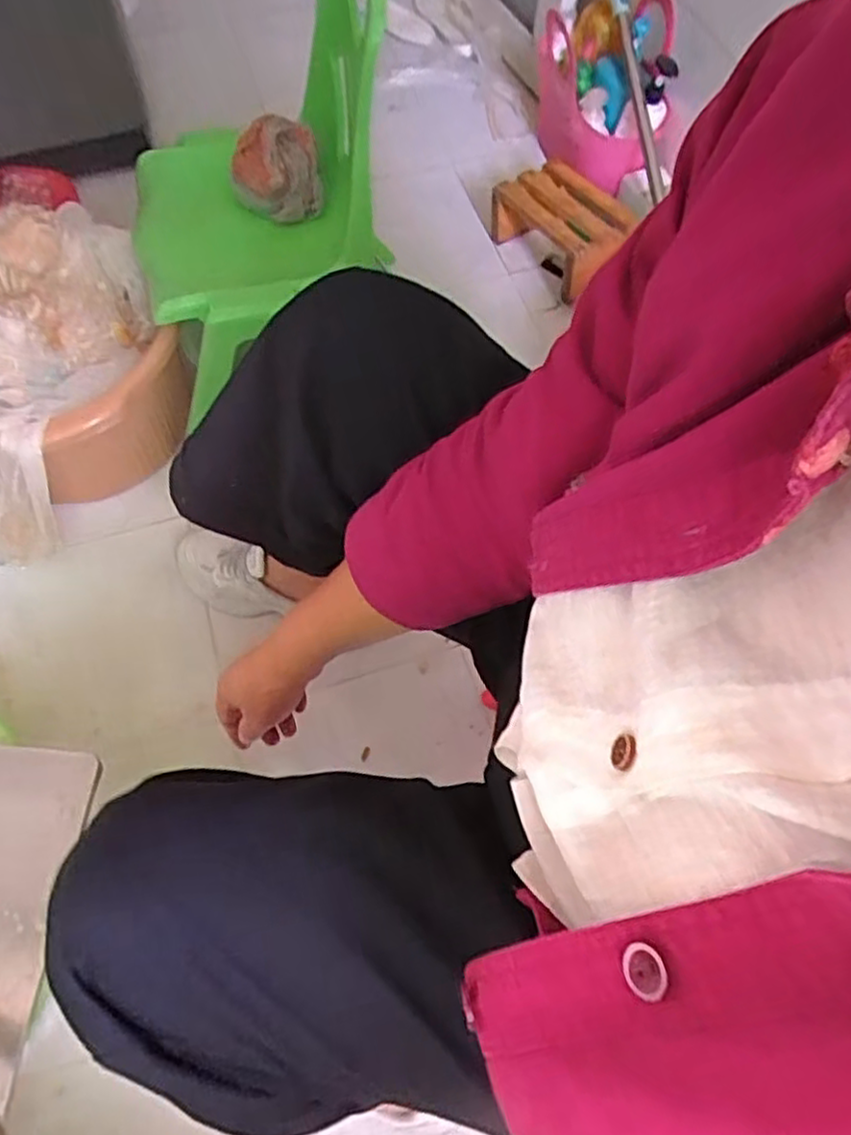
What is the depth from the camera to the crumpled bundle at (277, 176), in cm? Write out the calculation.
Edge pixels: (277, 114), (277, 223)
Real size parallel to the image plane ≈ 13.4 cm
Size in pixels = 223 - 114 = 109 px
Focal length ≈ 710 px
Depth = focal length × real size / size in pixels = 710 × 13.4 / 109 = 87.3 cm
